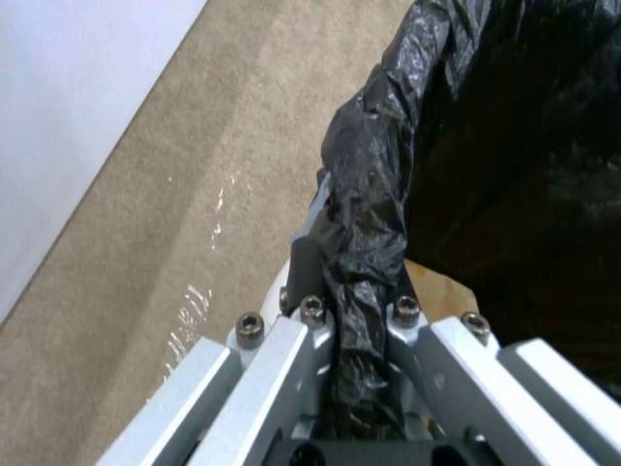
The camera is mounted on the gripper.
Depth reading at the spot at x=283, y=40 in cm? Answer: 74.8 cm.
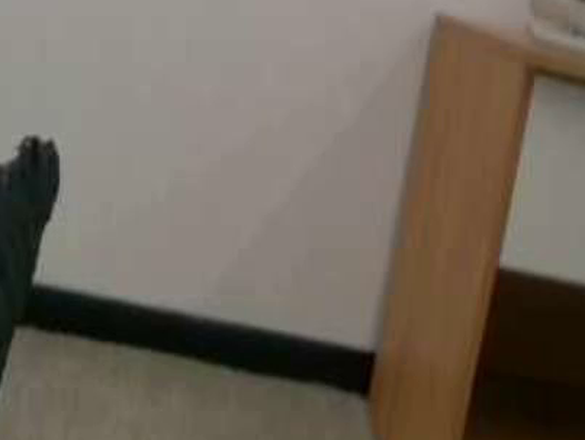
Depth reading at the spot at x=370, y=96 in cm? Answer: 95.6 cm.
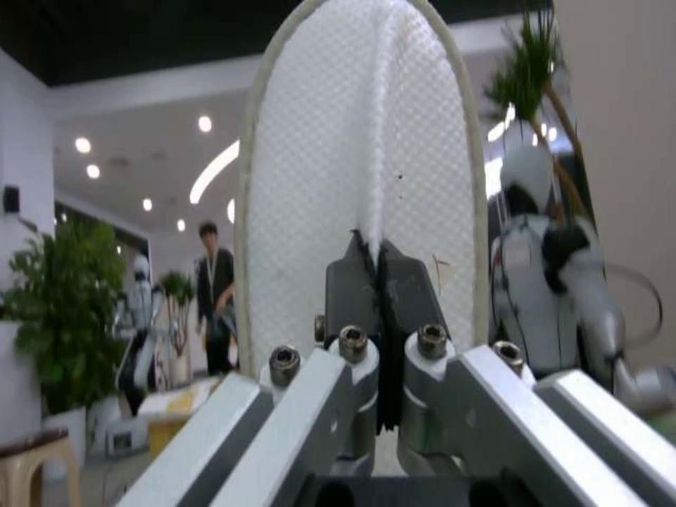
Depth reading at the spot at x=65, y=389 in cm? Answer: 292.9 cm.
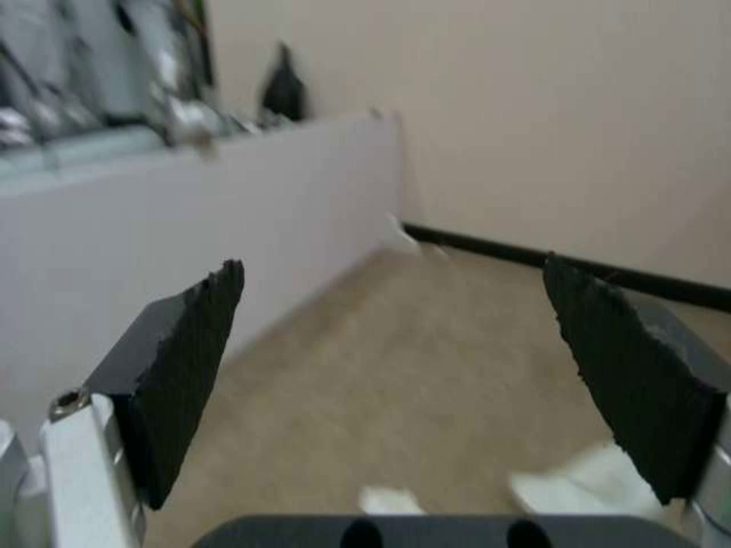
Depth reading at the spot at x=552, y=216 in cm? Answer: 81.9 cm.
